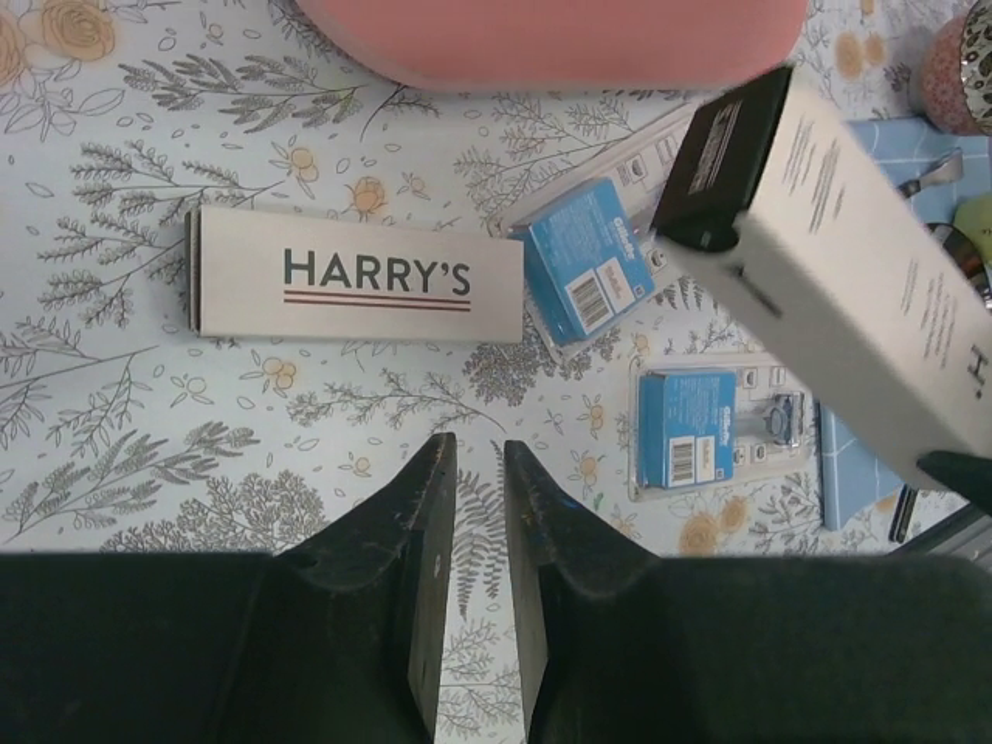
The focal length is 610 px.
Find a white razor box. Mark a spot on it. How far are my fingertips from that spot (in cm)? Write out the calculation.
Where the fingertips would meet: pixel (478, 451), depth: about 14.9 cm
White razor box: pixel (270, 275), depth: about 27.3 cm
Ahead = object depth - fingertip depth = 27.3 - 14.9 = 12.4 cm
Right of the fingertips: about -9.5 cm
Down from the fingertips: about -6.4 cm
Distance = sqrt(ahead^2 + right^2 + down^2) = sqrt(12.4^2 + (-9.5)^2 + (-6.4)^2) = 16.9 cm
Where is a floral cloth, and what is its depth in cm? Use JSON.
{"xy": [152, 437], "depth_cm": 28.5}
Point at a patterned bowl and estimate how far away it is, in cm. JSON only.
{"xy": [955, 76], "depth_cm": 51.1}
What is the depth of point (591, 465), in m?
0.411
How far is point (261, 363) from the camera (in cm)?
30.7
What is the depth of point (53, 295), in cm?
26.3
